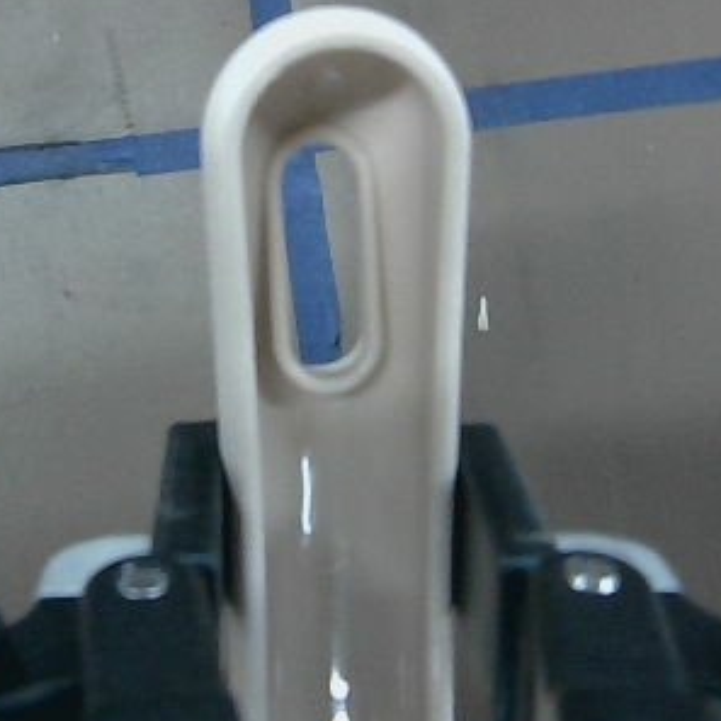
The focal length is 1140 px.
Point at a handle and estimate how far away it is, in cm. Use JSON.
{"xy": [338, 452], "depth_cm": 16.1}
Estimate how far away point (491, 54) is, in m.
0.268
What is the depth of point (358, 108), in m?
0.147
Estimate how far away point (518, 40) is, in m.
0.268
